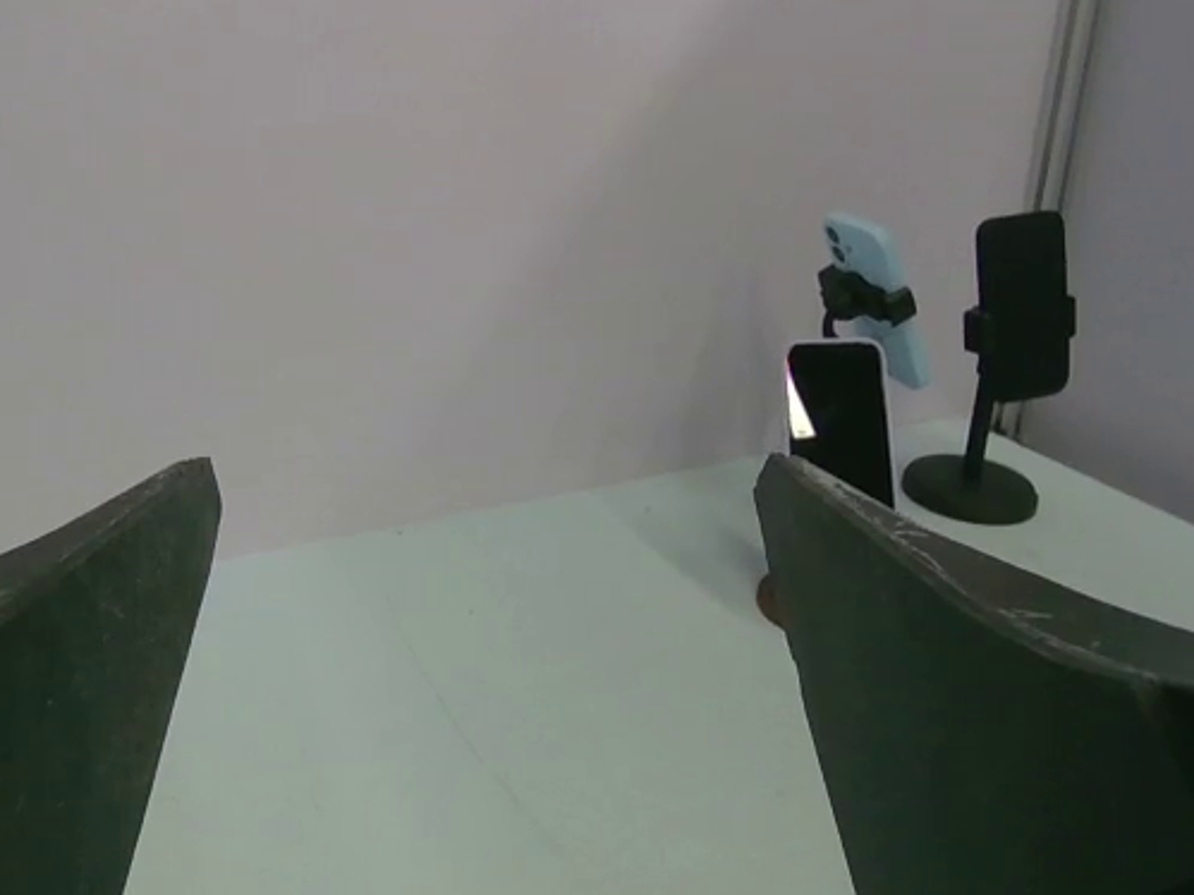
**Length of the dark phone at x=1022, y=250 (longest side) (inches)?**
5.9 in

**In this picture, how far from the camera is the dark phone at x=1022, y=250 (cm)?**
74.1 cm

